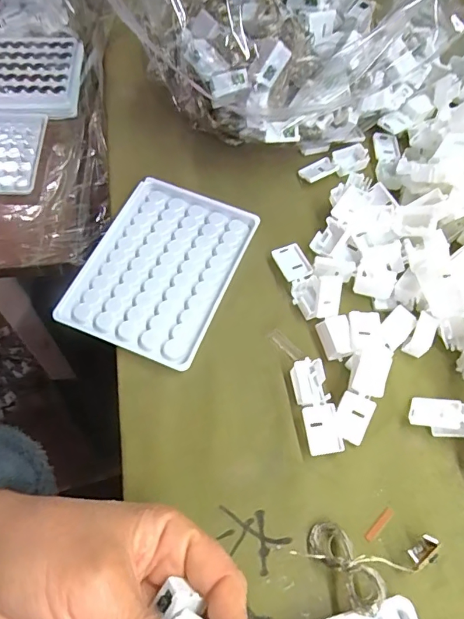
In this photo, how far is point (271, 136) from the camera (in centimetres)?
32.3

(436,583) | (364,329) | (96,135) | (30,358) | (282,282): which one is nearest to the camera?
(436,583)

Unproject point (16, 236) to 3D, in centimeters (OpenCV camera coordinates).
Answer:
(-17.3, -5.8, 37.7)

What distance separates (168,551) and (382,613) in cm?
11.4

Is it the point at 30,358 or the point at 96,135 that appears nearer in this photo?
the point at 96,135

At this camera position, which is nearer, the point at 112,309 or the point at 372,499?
the point at 372,499

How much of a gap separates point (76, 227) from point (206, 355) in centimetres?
17.5

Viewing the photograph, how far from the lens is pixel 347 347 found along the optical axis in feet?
0.95

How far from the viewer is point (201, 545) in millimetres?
207

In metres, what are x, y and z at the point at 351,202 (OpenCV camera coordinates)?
(0.084, -0.075, 0.330)

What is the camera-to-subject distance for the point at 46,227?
15.05 inches

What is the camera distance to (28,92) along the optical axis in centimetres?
42.2

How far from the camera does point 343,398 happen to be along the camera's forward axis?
0.28m

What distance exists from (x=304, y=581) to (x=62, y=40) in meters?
0.50

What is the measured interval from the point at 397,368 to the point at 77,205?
0.28 metres

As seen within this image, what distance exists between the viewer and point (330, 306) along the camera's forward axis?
300mm

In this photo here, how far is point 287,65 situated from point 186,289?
15.7 cm

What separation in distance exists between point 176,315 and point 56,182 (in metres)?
0.18

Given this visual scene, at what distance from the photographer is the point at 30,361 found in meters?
0.99

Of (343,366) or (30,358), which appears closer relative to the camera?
(343,366)

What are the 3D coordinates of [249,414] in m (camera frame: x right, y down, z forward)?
(0.010, 0.062, 0.276)

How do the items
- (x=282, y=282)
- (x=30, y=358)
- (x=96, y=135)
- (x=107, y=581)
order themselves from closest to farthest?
(x=107, y=581), (x=282, y=282), (x=96, y=135), (x=30, y=358)

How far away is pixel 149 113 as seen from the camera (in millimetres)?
392
